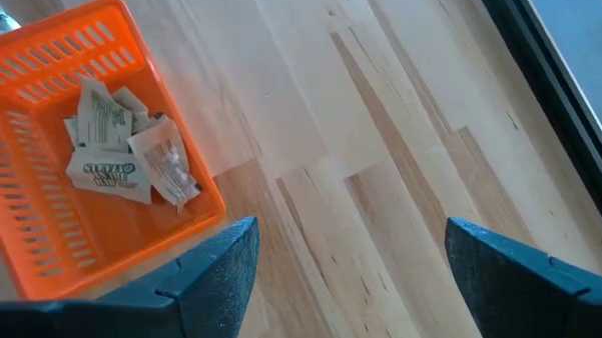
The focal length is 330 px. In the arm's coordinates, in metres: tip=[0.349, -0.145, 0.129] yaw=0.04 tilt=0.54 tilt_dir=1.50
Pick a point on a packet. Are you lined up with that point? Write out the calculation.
Packet: pixel (103, 171)
Where the gripper would land: (326, 231)
Offset right in the image ≈ -0.157 m
Offset up in the image ≈ 0.039 m
Image right, in the arm's axes = (cos(yaw), sin(yaw)) = (cos(0.04), sin(0.04)) = (0.999, 0.040)
Image up, in the arm's axes = (-sin(yaw), cos(yaw)) = (-0.040, 0.999)
Move = offset right × image right + offset up × image up = -0.157 × (0.999, 0.040) + 0.039 × (-0.040, 0.999) = (-0.158, 0.033) m
New position = tip + move = (0.349, -0.145) + (-0.158, 0.033) = (0.191, -0.112) m
Distance to move = √((-0.158)² + 0.033²) = 0.161 m
Lined up (within 0.02 m)? 0.161 ≥ 0.02, so no
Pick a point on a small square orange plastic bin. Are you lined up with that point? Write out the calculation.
Small square orange plastic bin: pixel (78, 234)
Where the gripper would land: (326, 231)
Offset right in the image ≈ -0.166 m
Offset up in the image ≈ -0.004 m
Image right, in the arm's axes = (cos(yaw), sin(yaw)) = (cos(0.04), sin(0.04)) = (0.999, 0.040)
Image up, in the arm's axes = (-sin(yaw), cos(yaw)) = (-0.040, 0.999)
Move = offset right × image right + offset up × image up = -0.166 × (0.999, 0.040) + (-0.004) × (-0.040, 0.999) = (-0.166, -0.011) m
New position = tip + move = (0.349, -0.145) + (-0.166, -0.011) = (0.183, -0.156) m
Distance to move = √((-0.166)² + (-0.011)²) = 0.166 m
Lined up (within 0.02 m)? 0.166 ≥ 0.02, so no
